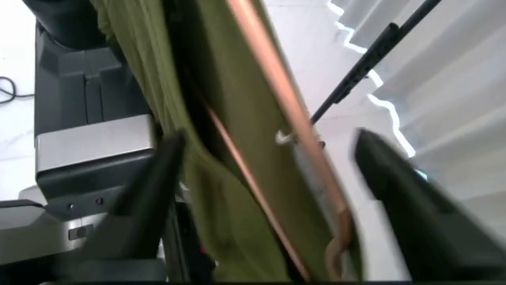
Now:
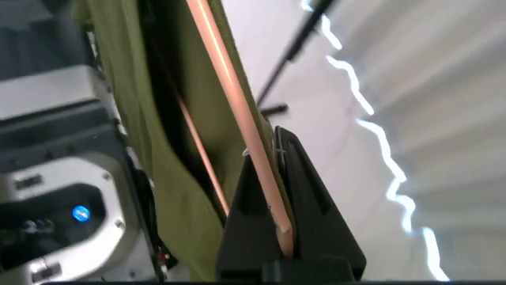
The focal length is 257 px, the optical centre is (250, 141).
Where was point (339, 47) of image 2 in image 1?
[381, 86]
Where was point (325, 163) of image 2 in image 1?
[362, 207]
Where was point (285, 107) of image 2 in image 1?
[322, 145]
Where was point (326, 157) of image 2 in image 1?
[363, 201]
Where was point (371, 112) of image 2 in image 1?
[415, 156]
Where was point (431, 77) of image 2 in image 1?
[487, 126]
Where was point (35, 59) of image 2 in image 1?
[102, 107]
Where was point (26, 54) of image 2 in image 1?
[95, 101]
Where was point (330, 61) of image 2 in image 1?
[371, 100]
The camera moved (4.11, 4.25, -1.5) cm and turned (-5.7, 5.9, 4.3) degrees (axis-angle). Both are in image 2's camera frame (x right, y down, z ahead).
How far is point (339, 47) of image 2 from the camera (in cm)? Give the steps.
Match in image 1: (381, 86)
Lens distortion: small
Corrected for the turn = (381, 86) rotated by (5.7, -5.9, -4.3) degrees = (347, 53)
Disparity in x = 347 - 339 = 8 px, too small to triangulate
Depth ≈ 145.6 cm
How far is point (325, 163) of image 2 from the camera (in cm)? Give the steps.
Match in image 1: (362, 207)
Lens distortion: small
Corrected for the turn = (362, 207) rotated by (5.7, -5.9, -4.3) degrees = (333, 171)
Disparity in x = 333 - 325 = 8 px, too small to triangulate
Depth ≈ 125.1 cm
